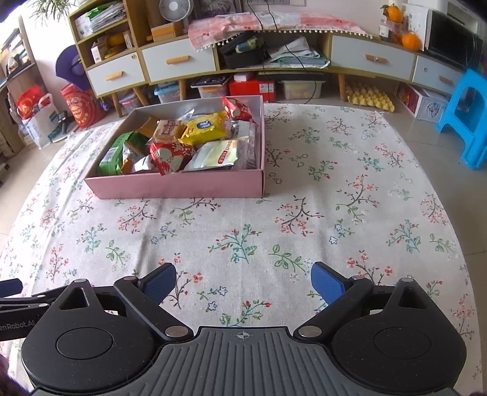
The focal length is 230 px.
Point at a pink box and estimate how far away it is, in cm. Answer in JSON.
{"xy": [198, 183], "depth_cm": 25.5}
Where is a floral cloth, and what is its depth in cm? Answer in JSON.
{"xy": [349, 199], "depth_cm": 25.5}
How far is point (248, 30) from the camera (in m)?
0.76
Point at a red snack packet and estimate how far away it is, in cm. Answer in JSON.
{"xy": [169, 157], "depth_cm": 24.1}
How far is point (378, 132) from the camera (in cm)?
33.8
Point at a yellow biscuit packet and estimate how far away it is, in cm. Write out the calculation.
Position in the image: (203, 129)
Opposite edges: (182, 134), (224, 125)
Size in the image = sqrt((224 - 182)^2 + (134 - 125)^2) = 43 px
Physical size: about 5.6 cm
Depth = focal length * physical size / size in the image = 230 * 5.6 / 43 = 30.0 cm
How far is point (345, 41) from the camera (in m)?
0.73
